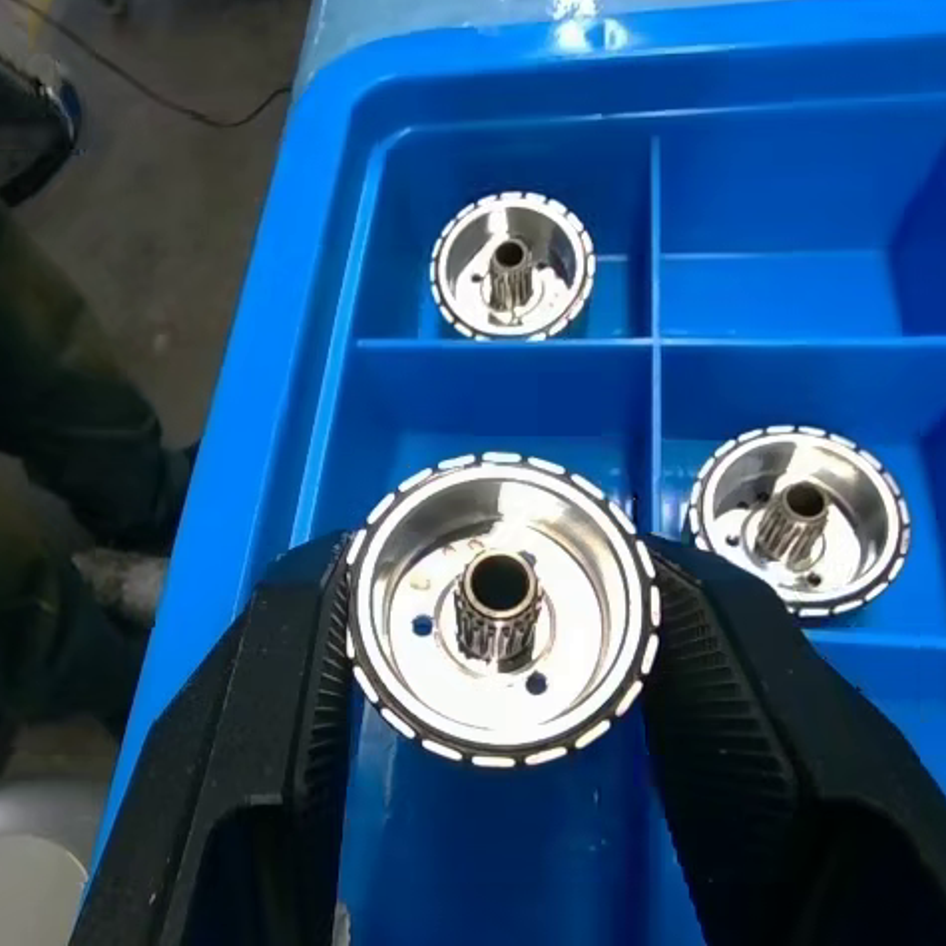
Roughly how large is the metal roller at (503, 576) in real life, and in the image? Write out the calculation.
Real span ≈ 3.7 cm
Edge pixels: (503, 455), (503, 767)
Span in pixels = 767 − 455 = 312 px
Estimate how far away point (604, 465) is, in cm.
16.3
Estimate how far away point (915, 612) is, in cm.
14.2
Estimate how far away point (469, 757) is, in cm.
8.1
